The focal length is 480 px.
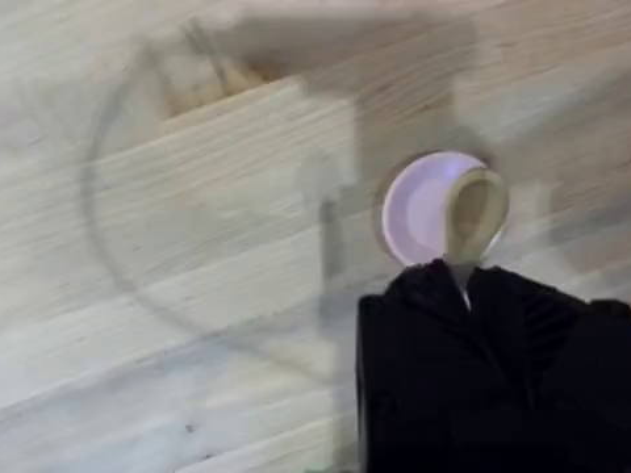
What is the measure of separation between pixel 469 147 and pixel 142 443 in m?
0.304

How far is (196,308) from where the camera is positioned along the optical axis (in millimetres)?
321

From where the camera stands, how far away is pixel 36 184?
29.6 centimetres

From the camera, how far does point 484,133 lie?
29.5cm

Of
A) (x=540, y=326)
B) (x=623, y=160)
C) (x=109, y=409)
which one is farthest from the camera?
(x=109, y=409)

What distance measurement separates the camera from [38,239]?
30.5 centimetres

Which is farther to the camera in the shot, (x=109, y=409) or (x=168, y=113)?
(x=109, y=409)

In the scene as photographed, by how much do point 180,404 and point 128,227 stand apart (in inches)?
5.08

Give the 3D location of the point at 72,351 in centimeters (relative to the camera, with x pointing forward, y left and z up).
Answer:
(32.6, 15.9, -7.6)

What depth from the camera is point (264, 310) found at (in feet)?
1.060

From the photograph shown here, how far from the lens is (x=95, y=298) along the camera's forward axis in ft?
1.040

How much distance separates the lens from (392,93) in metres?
0.287

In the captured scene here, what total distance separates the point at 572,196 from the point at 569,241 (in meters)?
0.031

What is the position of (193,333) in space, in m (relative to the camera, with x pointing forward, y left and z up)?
(0.326, 0.081, -0.065)

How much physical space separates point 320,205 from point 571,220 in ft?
0.558

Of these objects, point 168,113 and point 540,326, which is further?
point 168,113

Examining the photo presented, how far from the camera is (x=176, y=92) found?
0.932ft
